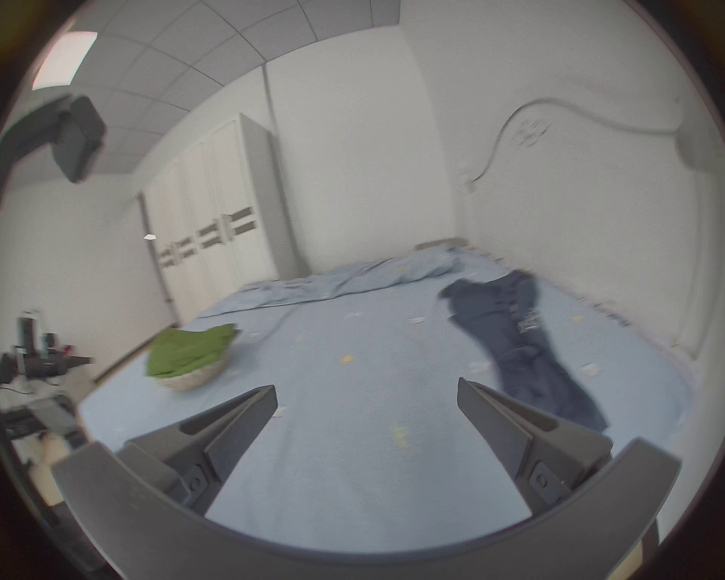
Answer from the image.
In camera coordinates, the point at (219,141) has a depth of 117.4 cm.
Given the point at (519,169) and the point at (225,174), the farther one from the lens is the point at (225,174).
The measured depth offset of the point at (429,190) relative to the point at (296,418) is 135.5 cm.
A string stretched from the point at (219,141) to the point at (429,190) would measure 193.7 cm.
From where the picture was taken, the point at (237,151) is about 121.4 cm away.
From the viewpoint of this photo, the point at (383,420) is 28.0 cm away.
